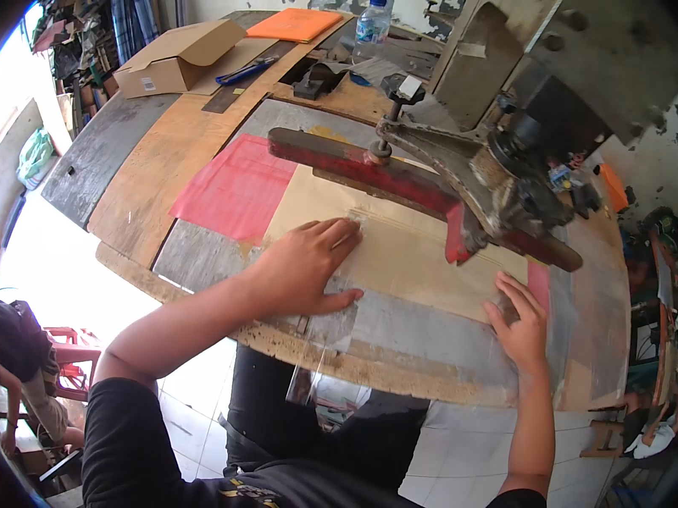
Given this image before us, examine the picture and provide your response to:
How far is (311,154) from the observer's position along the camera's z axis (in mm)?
276

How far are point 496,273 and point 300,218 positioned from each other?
33.0 cm

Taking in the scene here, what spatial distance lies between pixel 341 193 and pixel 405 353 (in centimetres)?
25.1

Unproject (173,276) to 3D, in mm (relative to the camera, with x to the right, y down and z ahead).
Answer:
(-233, 32, 314)

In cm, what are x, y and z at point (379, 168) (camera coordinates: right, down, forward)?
(4.3, -9.2, 26.7)

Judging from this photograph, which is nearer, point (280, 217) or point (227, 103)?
point (280, 217)

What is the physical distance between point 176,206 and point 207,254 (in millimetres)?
108

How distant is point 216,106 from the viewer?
0.44 metres

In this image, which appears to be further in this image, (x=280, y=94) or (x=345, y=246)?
(x=280, y=94)

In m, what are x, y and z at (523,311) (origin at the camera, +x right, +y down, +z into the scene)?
(0.270, 0.086, 0.307)

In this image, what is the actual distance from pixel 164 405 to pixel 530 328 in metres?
1.46

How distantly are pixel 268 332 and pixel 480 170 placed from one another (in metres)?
0.30

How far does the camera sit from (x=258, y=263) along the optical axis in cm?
28.1

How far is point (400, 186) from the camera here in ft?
0.91

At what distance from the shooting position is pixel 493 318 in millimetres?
342

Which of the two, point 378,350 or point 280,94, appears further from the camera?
point 280,94

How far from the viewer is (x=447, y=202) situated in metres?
0.28

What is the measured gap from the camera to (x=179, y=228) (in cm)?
34.0

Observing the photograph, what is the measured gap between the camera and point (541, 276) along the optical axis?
39.6 cm

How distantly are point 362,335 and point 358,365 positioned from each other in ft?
0.13

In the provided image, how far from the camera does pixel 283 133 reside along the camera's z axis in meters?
0.27
